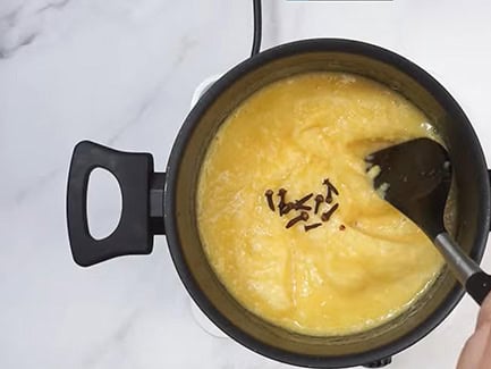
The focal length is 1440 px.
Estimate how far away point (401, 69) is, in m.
0.96
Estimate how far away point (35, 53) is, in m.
1.08
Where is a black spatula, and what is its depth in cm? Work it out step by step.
Position in the image: (426, 202)
Edges: (394, 145), (483, 299)
Size in the image = sqrt((483 - 394)**2 + (299 - 145)**2) = 178 px
Actual size ~ 12.0 cm
Distance = focal length * actual size / size in the image = 1440 * 12.0 / 178 = 97.1 cm
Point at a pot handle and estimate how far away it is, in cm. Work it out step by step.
Position in the image: (133, 203)
Edges: (112, 257), (115, 150)
Size in the image = sqrt((115 - 112)**2 + (257 - 150)**2) = 107 px
Actual size ~ 7.0 cm
Distance = focal length * actual size / size in the image = 1440 * 7.0 / 107 = 94.2 cm
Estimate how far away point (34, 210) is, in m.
1.07
